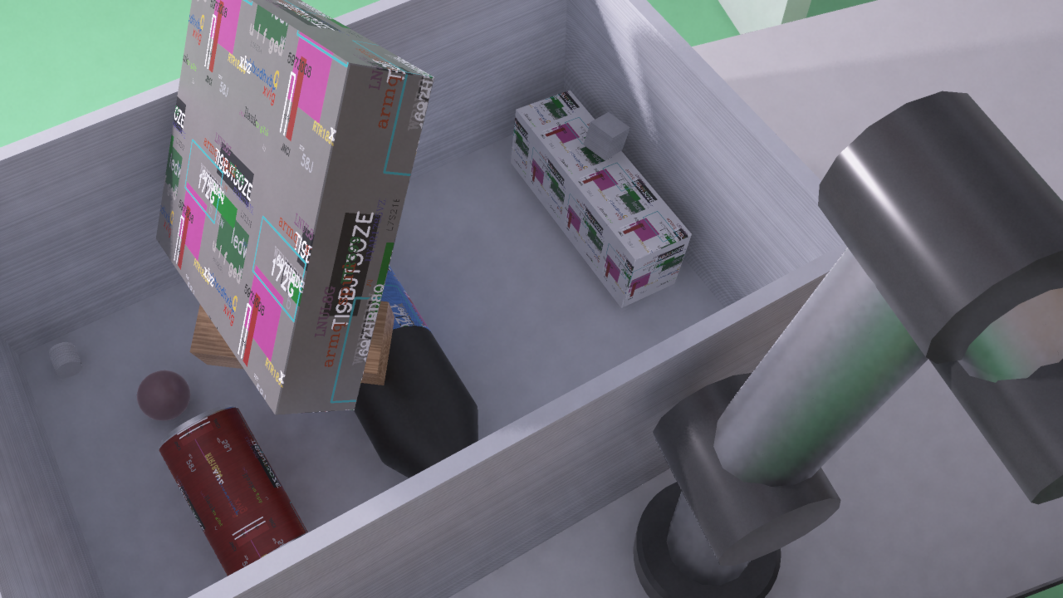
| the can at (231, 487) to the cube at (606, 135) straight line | 44 cm |
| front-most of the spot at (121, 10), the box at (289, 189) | The box at (289, 189) |
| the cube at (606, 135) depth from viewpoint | 88 cm |
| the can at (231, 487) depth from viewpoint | 73 cm |
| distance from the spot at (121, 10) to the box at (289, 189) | 217 cm |
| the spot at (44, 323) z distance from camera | 87 cm |
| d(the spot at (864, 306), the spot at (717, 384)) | 16 cm |
